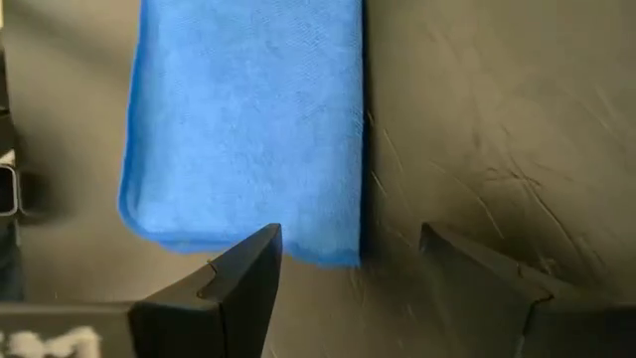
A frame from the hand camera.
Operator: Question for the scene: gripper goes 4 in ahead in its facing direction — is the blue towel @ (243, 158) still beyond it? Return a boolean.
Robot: False
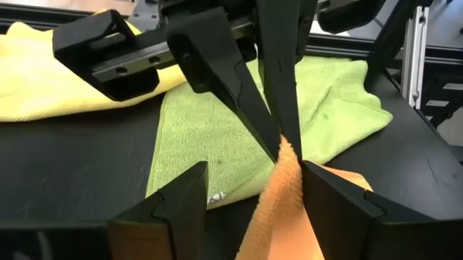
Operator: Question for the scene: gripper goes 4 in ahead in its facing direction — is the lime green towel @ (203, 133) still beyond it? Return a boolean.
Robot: True
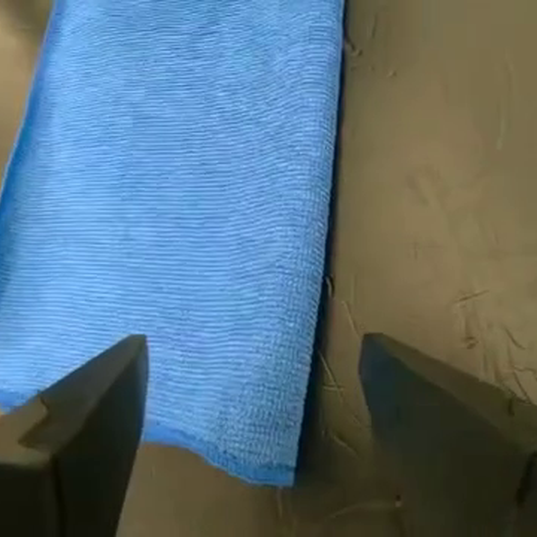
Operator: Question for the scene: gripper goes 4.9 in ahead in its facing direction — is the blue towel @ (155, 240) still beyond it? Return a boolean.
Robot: False
